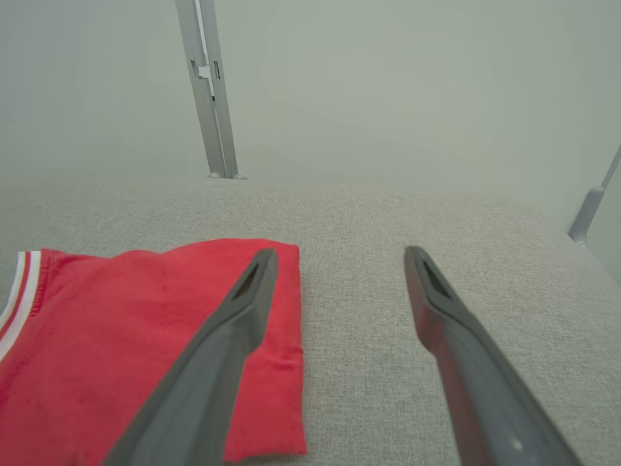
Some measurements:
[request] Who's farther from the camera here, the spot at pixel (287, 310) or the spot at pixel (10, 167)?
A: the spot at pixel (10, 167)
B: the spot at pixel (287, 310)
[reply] A
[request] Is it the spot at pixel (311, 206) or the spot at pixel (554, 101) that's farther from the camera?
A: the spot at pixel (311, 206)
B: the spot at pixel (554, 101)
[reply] B
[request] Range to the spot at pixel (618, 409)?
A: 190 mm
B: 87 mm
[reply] A
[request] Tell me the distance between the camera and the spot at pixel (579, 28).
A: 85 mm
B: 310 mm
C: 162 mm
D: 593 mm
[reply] D
